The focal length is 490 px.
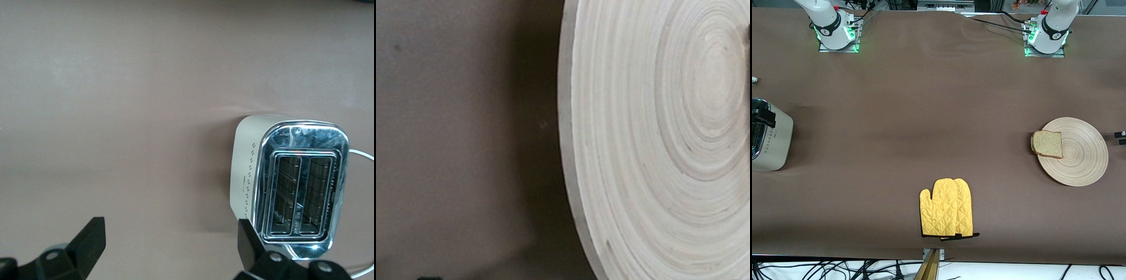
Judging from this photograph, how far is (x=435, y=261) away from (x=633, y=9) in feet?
0.442

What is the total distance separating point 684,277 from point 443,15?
0.185 metres

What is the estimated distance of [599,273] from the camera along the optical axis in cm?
19.7

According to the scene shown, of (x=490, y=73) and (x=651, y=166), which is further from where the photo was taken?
(x=651, y=166)

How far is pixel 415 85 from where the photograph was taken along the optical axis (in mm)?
176

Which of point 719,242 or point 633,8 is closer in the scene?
point 633,8

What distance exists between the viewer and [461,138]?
0.191m

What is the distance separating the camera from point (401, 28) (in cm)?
16.9

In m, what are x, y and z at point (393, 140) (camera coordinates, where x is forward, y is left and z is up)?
(0.174, 0.058, 0.000)

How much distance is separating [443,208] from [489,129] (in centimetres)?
3.5

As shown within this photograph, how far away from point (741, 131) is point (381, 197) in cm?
23.3

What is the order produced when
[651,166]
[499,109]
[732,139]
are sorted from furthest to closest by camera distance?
[732,139] > [651,166] > [499,109]

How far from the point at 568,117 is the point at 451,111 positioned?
4.5cm

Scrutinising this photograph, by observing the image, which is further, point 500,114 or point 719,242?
point 719,242

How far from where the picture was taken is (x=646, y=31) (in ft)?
0.766

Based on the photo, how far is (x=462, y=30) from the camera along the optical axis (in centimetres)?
18.4

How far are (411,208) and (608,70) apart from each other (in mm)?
94

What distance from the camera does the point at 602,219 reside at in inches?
7.91

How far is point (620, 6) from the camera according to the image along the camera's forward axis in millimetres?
207

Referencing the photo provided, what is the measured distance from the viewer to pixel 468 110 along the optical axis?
7.55 inches

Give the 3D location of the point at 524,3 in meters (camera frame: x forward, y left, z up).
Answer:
(0.200, 0.016, 0.057)

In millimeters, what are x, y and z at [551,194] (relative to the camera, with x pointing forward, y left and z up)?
(229, 5, -25)

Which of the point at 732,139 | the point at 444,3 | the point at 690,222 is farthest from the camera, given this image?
the point at 732,139
